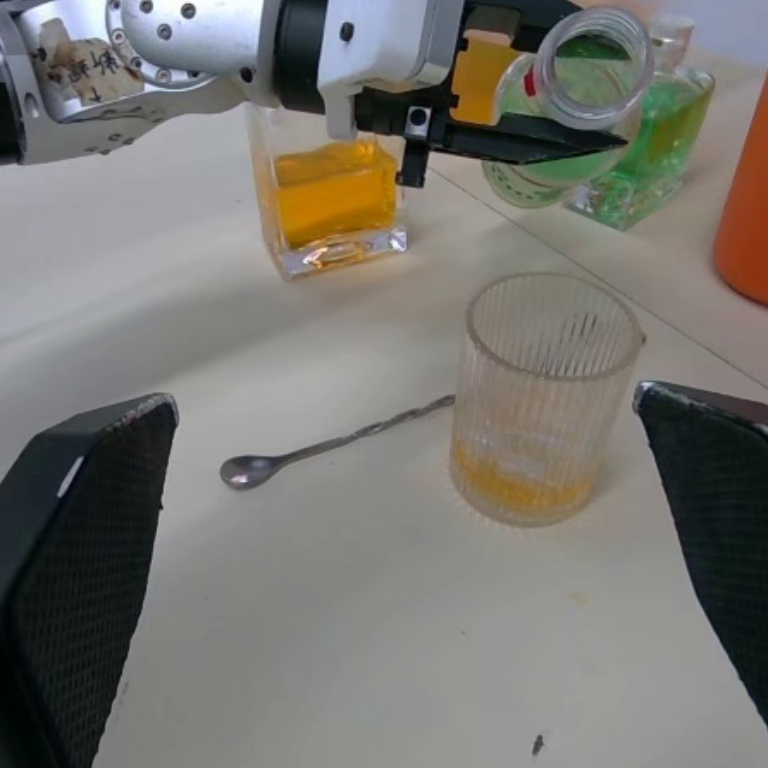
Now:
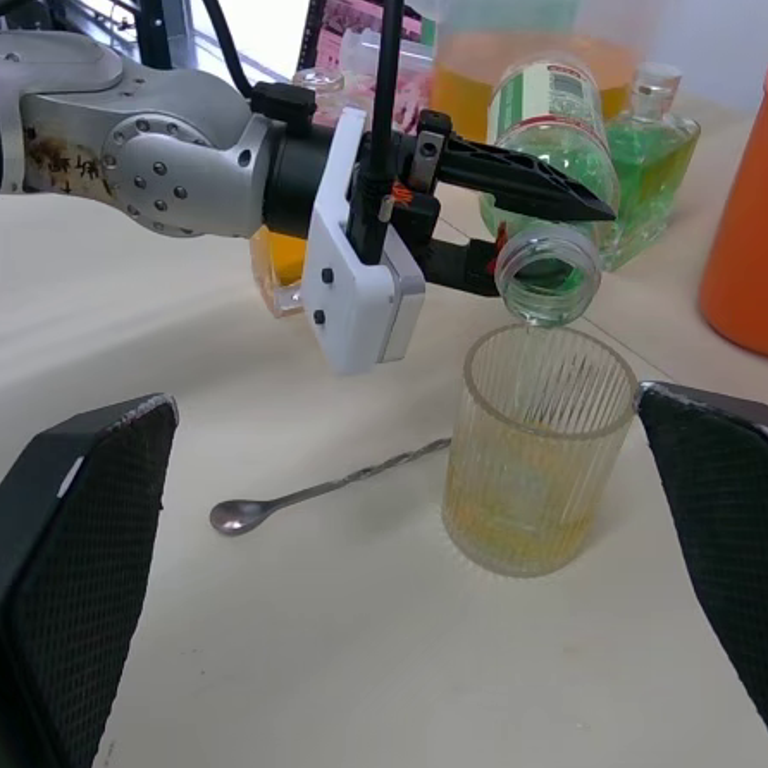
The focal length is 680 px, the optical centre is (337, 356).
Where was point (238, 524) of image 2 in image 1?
[247, 478]
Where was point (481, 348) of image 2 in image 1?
[484, 297]
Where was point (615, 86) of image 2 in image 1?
hidden
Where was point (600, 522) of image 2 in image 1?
[608, 474]
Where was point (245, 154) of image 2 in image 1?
moved
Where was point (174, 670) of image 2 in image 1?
[186, 616]
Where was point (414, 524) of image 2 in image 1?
[421, 477]
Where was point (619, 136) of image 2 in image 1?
hidden
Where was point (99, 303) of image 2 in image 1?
[111, 271]
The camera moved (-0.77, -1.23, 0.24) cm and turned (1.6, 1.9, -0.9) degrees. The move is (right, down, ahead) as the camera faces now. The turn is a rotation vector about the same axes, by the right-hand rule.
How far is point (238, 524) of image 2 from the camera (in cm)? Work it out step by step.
Match in image 1: (247, 478)
Lens distortion: small
Corrected for the turn = (247, 478) rotated by (-1.6, -1.9, 0.9) degrees = (221, 497)
Shift in y = 497 - 524 = -27 px
Pixels from centre = 497 - 356 = 141 px
Depth = (focal length * move down - pixels from centre * move ahead) / shift = (680 * (-1.23) - 141 * 0.24) / (-27) = (-836.4 - 33.84) / (-27) = -870.24 / (-27) = 32.2 cm
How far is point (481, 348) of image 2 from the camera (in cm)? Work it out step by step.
Match in image 1: (484, 297)
Lens distortion: small
Corrected for the turn = (484, 297) rotated by (-1.6, -1.9, 0.9) degrees = (461, 319)
Shift in y = 319 - 348 = -29 px
Pixels from centre = 319 - 356 = -37 px
Depth = (focal length * move down - pixels from centre * move ahead) / shift = (680 * (-1.23) - (-37) * 0.24) / (-29) = (-836.4 - (-8.88)) / (-29) = -827.52 / (-29) = 28.5 cm
